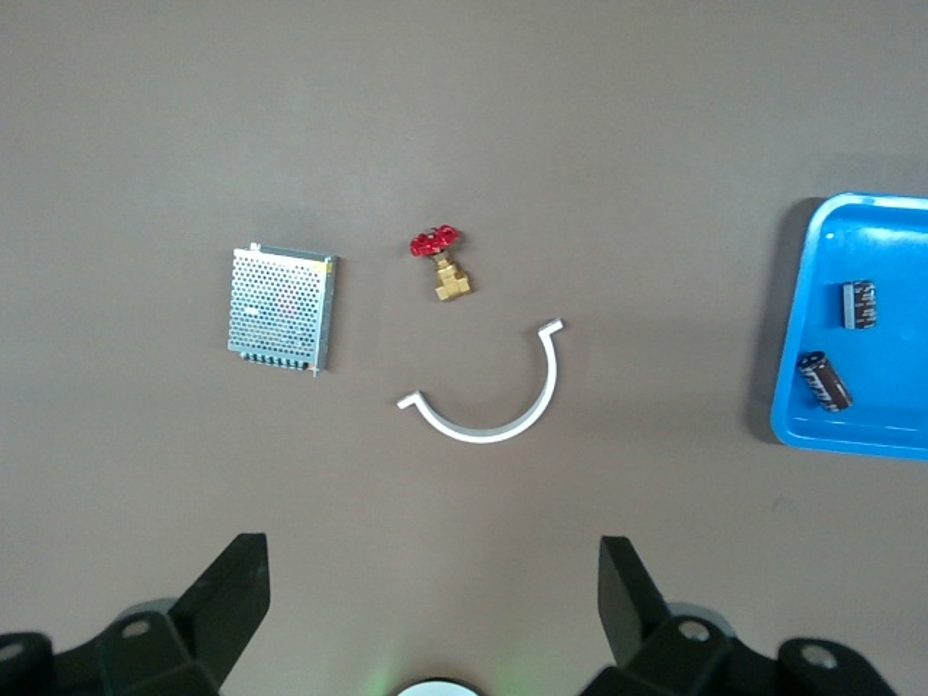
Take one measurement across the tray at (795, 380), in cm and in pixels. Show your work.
Actual size ≈ 26.7 cm
Opposite edges: (849, 193), (849, 453)
Size in pixels = 453 - 193 = 260 px
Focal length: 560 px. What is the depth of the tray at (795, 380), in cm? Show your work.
Distance = focal length × actual size / size in pixels = 560 × 26.7 / 260 = 57.5 cm
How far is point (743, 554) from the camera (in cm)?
65.3
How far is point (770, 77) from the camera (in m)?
0.555
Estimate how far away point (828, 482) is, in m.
0.630
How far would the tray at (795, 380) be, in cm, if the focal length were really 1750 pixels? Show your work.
Distance = focal length × actual size / size in pixels = 1750 × 26.7 / 260 = 179.7 cm
